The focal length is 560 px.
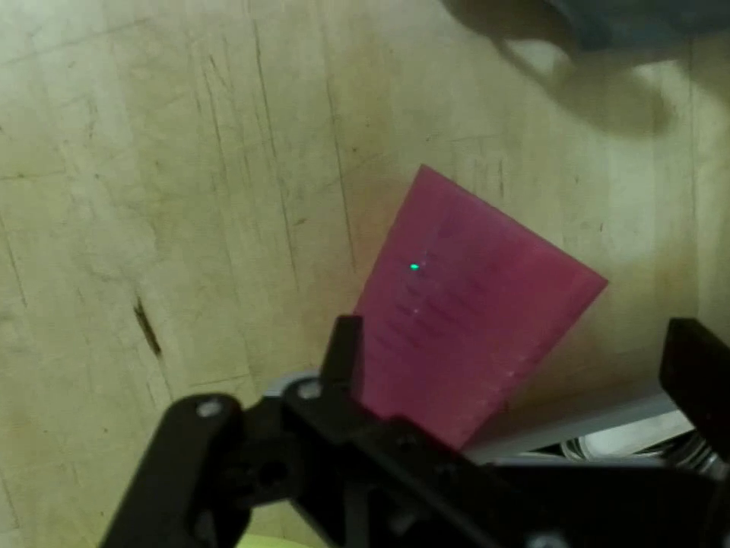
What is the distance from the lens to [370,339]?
7.07 inches

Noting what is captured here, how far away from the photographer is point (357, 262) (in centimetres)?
22.4

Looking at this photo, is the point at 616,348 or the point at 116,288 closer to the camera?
the point at 116,288

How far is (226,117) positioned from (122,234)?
56 millimetres

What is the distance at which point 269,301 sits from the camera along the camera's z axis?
0.22 m

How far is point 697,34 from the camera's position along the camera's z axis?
21.3 centimetres

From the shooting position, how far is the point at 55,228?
20.1 cm

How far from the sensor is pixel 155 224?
0.21 metres

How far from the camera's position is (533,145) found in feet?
0.75

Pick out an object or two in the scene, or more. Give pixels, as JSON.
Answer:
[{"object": "purple cup", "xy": [474, 297]}]

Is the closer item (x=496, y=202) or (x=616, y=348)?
(x=496, y=202)

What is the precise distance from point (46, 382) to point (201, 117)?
0.11 m

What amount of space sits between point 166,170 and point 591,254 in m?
0.18

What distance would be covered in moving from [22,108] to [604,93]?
0.712 feet

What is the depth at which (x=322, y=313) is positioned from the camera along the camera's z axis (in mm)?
226

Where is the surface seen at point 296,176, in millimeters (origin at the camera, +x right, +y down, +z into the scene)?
(-25, -37, 213)

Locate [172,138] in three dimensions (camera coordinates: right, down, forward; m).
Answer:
(-0.067, -0.048, 0.202)

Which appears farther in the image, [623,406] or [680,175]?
[680,175]
